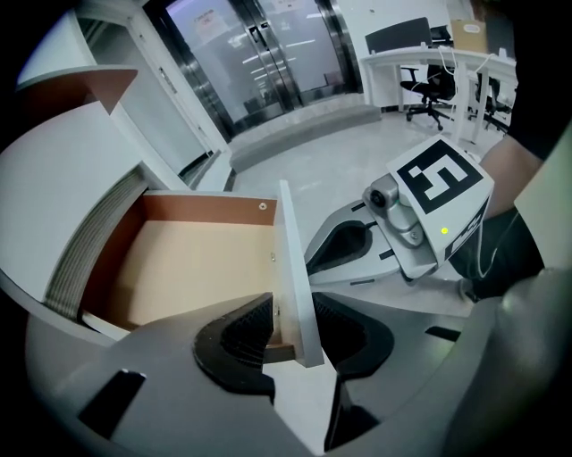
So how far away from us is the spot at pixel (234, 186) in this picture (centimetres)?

133

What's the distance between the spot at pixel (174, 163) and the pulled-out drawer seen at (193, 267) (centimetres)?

215

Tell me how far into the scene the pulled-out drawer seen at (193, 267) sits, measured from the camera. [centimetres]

14

